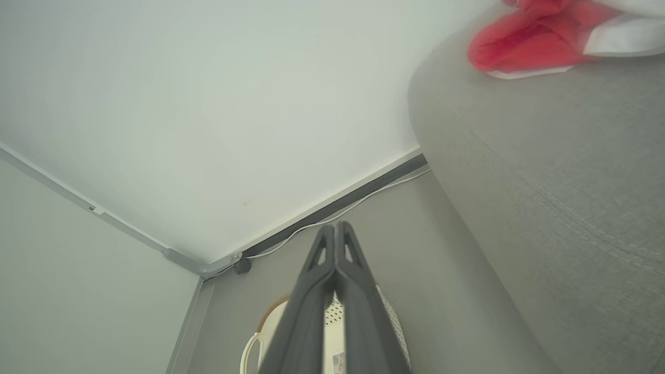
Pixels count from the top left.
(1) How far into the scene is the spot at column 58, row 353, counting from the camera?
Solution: 23.1 in
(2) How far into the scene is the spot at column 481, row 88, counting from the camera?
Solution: 11.8 in
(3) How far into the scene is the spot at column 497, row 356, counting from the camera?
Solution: 16.4 in
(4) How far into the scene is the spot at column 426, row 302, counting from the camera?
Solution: 21.3 in
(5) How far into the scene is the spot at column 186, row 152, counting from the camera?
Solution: 29.2 in
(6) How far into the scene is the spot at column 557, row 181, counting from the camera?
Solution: 7.6 in
